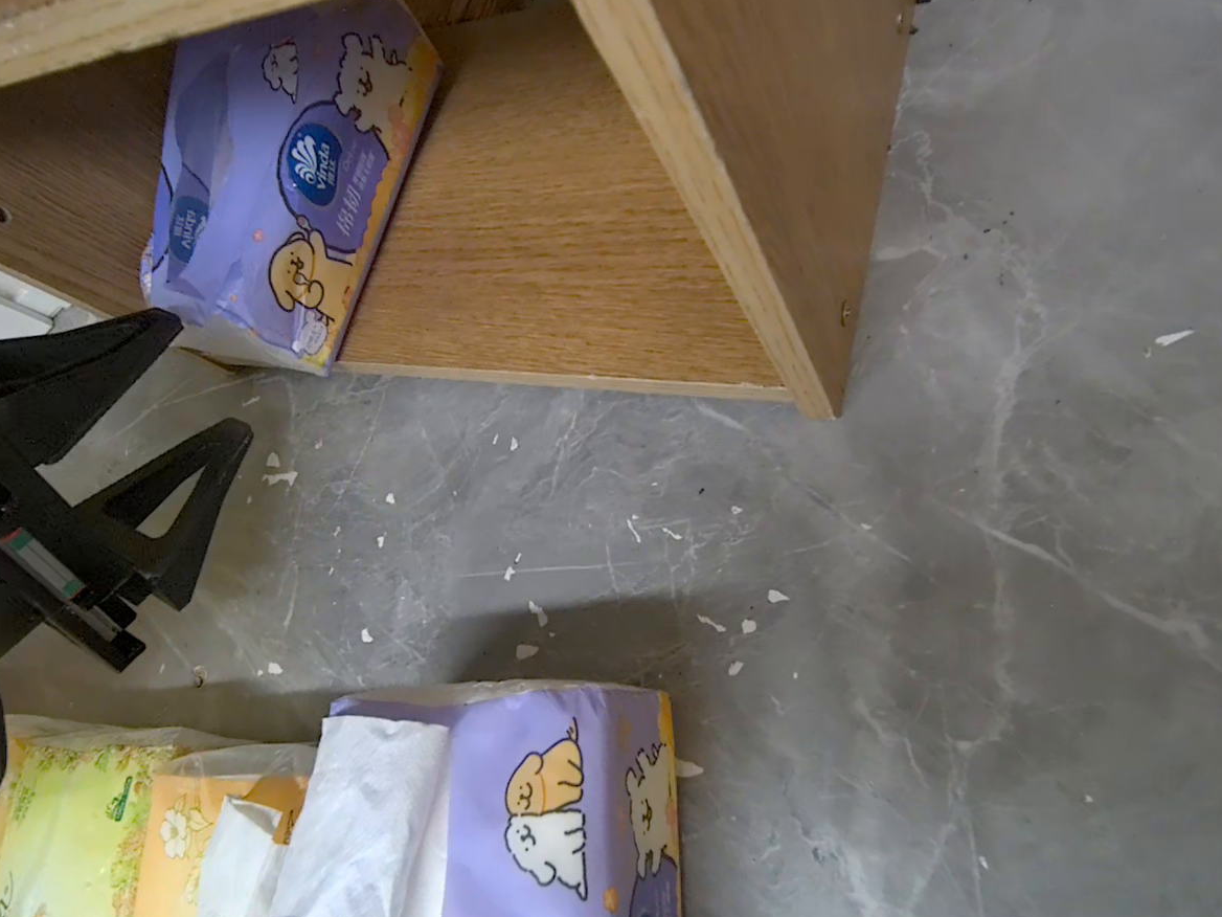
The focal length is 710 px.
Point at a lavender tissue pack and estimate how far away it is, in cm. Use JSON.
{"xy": [303, 90], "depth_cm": 26.6}
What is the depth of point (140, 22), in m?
0.13
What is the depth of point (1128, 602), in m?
0.19
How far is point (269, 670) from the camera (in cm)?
31.5
